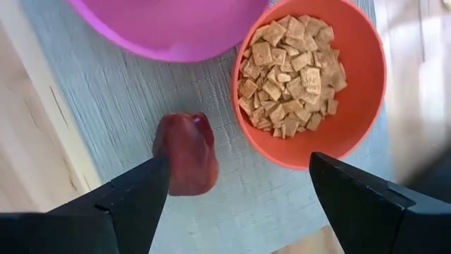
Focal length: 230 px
Is the gripper to the right or left of the red apple near [187, 152] in the image? -> right
Holding the gripper in place, does the orange-red bowl near [314, 74] have to shift left to align with it horizontally? (yes/no) -> yes
Does the orange-red bowl near [314, 74] need to move down or up in the image so that it reaches the red apple near [187, 152]? -> down
